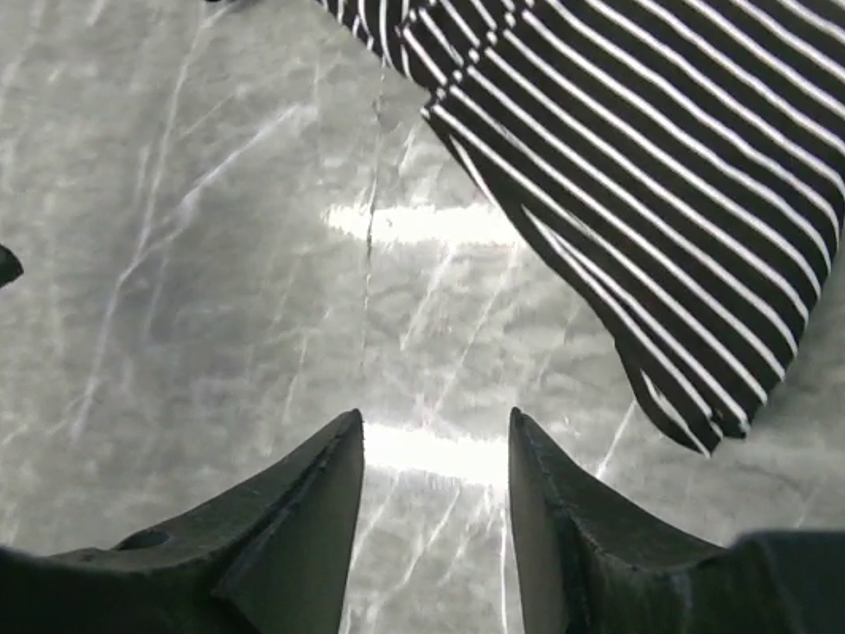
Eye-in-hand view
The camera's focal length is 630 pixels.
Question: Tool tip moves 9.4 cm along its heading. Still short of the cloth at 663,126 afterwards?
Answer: yes

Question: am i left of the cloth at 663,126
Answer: yes

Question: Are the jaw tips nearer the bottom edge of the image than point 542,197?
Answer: yes

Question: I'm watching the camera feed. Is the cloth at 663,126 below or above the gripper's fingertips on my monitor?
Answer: above

